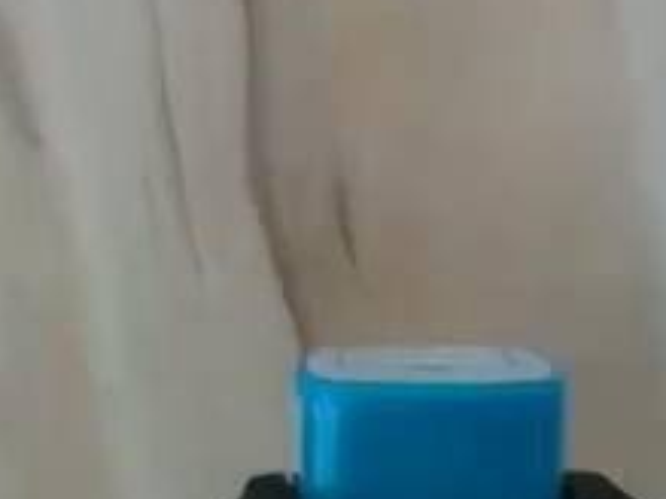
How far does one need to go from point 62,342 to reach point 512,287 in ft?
0.223

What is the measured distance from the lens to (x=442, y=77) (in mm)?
141

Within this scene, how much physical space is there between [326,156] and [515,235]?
0.029 metres

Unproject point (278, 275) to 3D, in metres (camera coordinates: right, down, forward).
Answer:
(-0.008, 0.004, 0.145)

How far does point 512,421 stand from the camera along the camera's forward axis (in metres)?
0.089

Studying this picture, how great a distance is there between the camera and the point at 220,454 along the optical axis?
0.147 m

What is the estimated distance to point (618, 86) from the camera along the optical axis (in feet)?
0.451

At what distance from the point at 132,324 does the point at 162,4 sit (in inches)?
1.84

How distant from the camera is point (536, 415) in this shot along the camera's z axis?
0.090 meters

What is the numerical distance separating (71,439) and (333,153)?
0.059 m

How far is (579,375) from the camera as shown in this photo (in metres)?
0.139

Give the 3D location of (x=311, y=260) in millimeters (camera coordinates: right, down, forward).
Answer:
(-3, 2, 144)

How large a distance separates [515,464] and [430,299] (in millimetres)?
54

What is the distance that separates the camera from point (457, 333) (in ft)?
0.463

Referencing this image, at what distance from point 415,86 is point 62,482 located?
8.0cm

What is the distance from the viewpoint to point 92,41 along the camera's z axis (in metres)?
0.148

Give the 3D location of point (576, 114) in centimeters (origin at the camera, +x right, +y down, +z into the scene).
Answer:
(3.4, -1.8, 13.8)

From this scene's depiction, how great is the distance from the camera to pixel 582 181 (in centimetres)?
13.8
